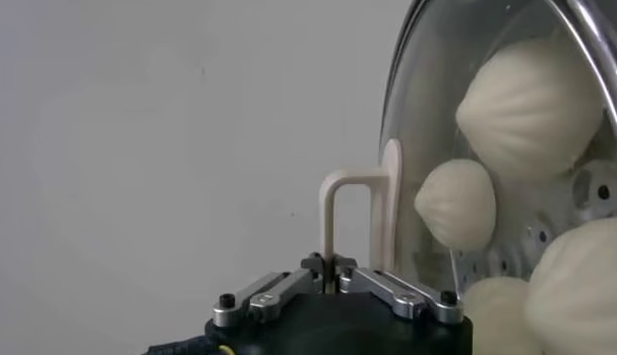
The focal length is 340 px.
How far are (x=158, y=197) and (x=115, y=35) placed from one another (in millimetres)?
249

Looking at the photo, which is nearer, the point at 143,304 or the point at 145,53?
the point at 145,53

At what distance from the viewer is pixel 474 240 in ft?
0.871

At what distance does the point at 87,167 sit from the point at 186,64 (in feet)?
0.726

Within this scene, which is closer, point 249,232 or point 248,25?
point 248,25

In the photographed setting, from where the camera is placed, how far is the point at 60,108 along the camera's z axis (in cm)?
50.0

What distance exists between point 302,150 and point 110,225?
1.091 feet

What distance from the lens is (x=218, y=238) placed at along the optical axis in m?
0.551

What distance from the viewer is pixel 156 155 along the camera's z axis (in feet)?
1.716

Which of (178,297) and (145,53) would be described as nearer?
(145,53)

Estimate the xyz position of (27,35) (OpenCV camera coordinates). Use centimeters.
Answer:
(-40.4, -20.4, 48.2)

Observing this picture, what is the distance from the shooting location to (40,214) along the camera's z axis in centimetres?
51.9

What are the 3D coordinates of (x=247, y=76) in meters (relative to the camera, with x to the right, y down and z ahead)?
(-0.094, -0.154, 0.517)

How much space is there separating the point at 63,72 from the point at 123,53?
3.62 inches

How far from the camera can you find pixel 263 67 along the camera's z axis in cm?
51.6

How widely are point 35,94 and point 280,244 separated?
0.433 metres

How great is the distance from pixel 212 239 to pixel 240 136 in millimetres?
175

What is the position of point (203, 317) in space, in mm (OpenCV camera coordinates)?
(-182, 243, 572)

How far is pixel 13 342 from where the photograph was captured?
1.798ft

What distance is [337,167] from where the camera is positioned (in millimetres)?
541

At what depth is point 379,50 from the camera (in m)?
0.517
